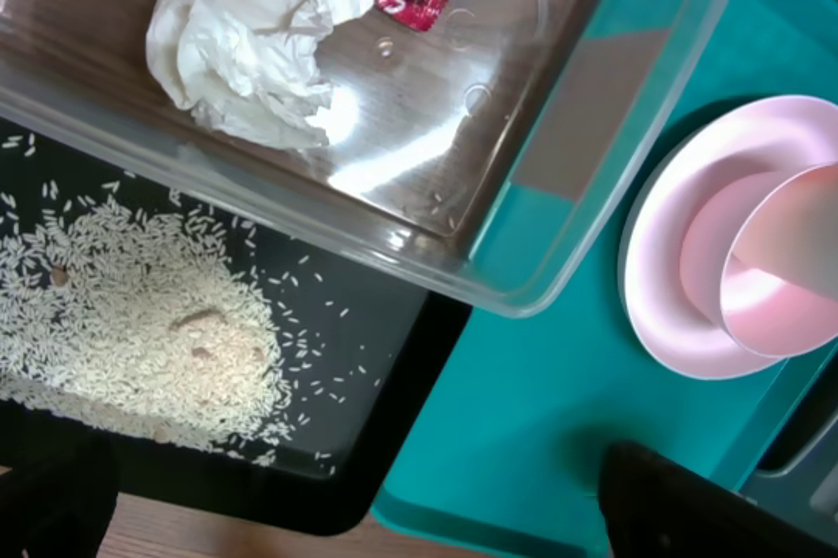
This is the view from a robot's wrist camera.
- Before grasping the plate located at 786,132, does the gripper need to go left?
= No.
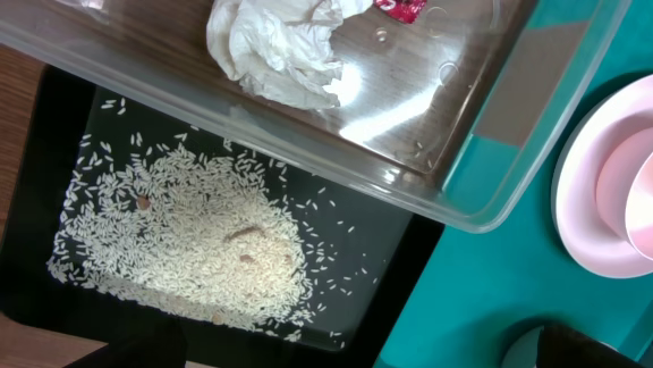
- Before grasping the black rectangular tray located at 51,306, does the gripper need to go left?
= Yes.
